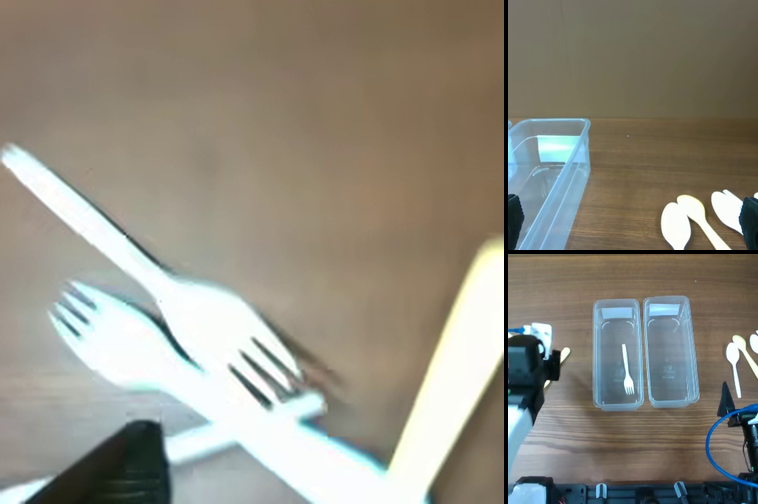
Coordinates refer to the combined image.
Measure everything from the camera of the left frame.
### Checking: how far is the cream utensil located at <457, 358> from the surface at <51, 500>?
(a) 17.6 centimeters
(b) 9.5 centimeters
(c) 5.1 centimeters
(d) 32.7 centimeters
a

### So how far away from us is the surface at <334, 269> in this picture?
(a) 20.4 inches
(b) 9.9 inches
b

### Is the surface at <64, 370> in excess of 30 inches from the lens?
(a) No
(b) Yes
a

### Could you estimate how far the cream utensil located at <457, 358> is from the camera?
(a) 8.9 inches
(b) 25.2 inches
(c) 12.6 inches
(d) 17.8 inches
a

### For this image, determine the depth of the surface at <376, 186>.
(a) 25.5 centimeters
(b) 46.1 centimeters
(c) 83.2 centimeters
a

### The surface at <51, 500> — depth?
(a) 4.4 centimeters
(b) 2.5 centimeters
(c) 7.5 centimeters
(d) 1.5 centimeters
c

